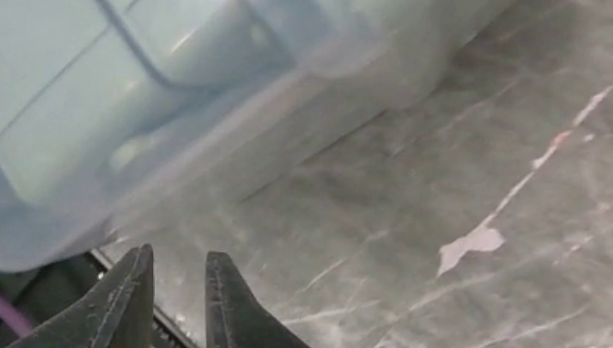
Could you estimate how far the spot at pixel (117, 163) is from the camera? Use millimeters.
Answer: 155 millimeters
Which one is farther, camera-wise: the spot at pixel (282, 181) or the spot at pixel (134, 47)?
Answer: the spot at pixel (282, 181)
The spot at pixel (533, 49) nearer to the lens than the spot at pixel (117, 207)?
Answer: no
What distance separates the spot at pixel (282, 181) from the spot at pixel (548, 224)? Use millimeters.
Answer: 122 millimeters
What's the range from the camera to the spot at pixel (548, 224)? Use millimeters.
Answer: 319 millimeters
